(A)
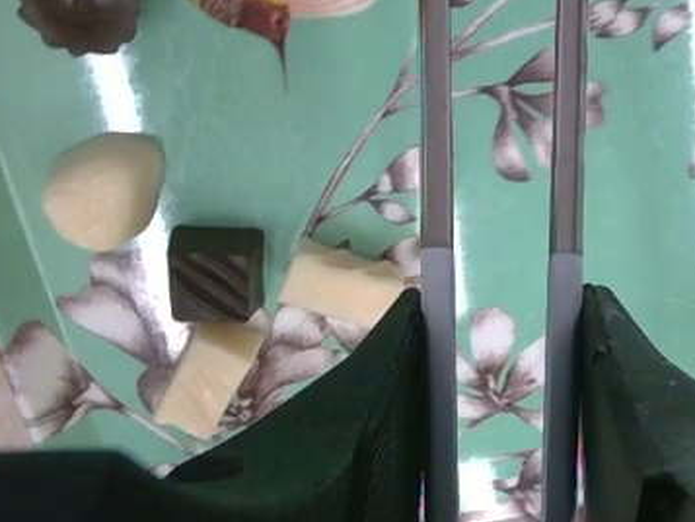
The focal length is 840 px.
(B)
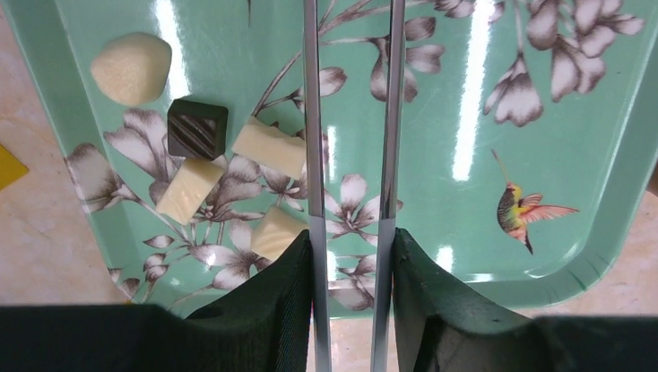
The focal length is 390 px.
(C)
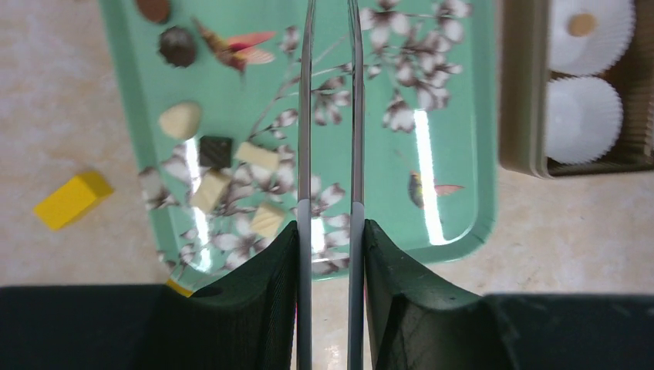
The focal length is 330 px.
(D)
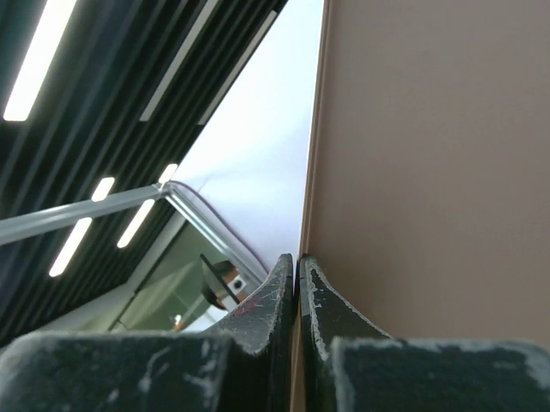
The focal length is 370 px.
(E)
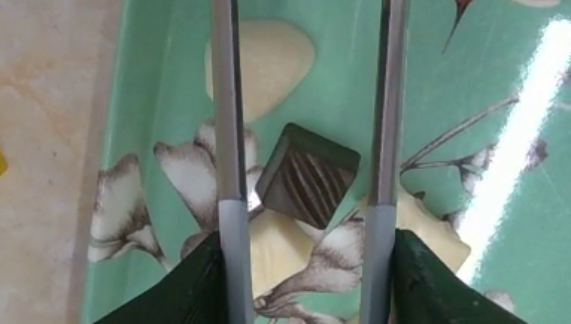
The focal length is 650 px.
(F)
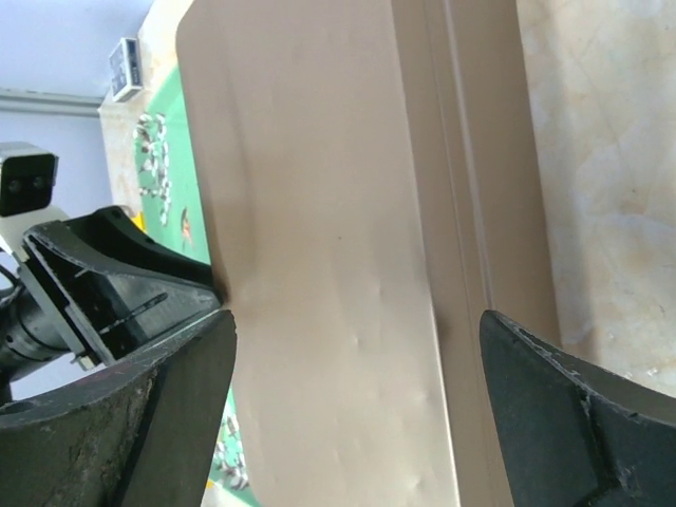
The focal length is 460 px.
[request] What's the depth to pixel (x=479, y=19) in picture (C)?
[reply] 28.1 cm
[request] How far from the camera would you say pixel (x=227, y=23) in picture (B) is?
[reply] 18.1 cm
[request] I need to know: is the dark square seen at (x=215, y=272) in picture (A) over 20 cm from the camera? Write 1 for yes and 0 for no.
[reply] 1
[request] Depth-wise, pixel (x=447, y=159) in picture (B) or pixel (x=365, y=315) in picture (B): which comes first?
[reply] pixel (x=447, y=159) in picture (B)
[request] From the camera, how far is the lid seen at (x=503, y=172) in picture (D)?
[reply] 15.2 cm
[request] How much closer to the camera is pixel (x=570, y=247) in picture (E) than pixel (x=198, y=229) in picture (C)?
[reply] 8.2 cm
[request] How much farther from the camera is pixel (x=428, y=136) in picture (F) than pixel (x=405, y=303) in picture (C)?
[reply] 9.2 cm
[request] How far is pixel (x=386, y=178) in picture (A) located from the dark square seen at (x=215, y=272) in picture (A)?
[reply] 5.6 cm
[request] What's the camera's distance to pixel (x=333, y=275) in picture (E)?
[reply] 22.8 cm
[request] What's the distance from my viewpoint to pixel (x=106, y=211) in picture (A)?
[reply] 24.7 cm
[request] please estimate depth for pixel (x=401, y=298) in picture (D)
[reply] 15.1 cm
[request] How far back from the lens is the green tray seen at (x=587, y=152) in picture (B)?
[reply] 21.2 cm
